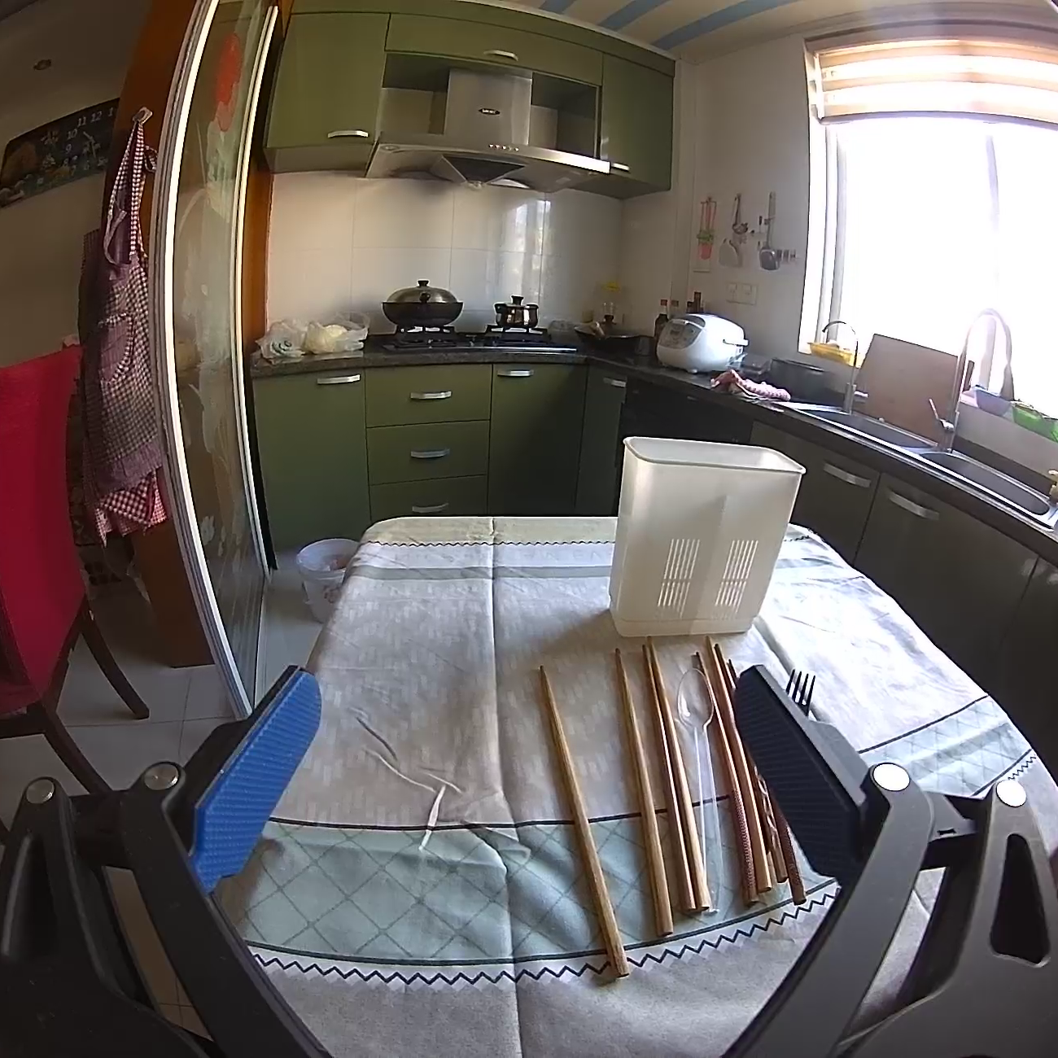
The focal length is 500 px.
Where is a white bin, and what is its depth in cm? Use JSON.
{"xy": [324, 560], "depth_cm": 160.5}
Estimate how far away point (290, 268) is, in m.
1.760
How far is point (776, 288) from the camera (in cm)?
157.9
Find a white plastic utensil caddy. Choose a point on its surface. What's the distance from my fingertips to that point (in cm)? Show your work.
Where the fingertips would meet: at (524, 664), depth ≈ 13.1 cm
White plastic utensil caddy: at (703, 509), depth ≈ 35.7 cm
Forward = object depth - fingertip depth = 35.7 - 13.1 = 22.6 cm
Right of the fingertips ≈ 13.3 cm
Down from the fingertips ≈ -5.3 cm
Distance = √(forward² + right² + down²) = √(22.6² + 13.3² + (-5.3)²) = 26.8 cm
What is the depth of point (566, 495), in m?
2.137
